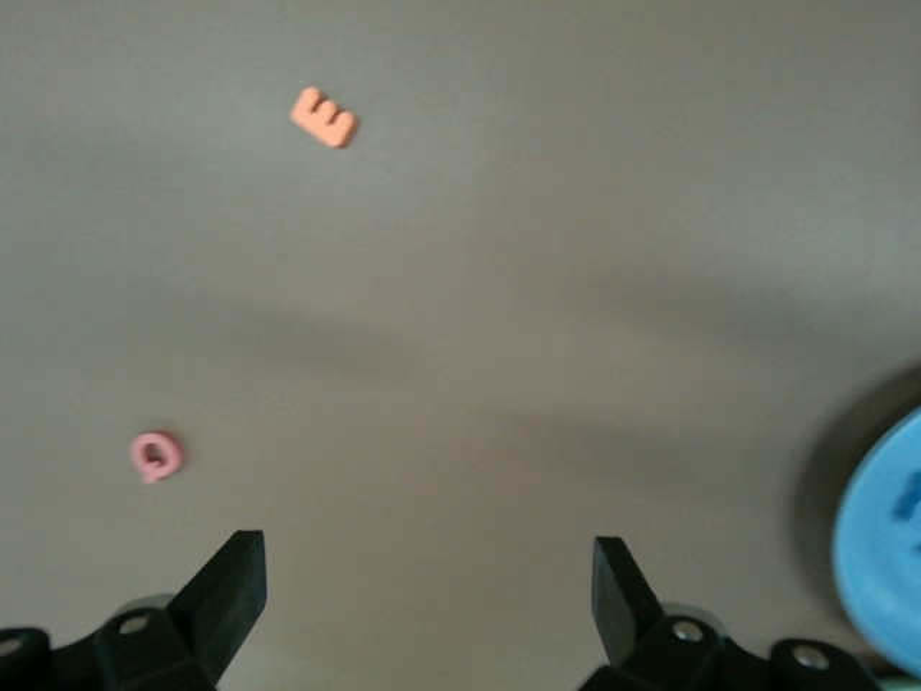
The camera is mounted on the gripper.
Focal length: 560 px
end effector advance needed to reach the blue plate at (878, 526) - 6.2 inches
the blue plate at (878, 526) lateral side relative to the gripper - right
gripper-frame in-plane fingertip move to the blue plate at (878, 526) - right 10.0 inches, down 2.1 inches
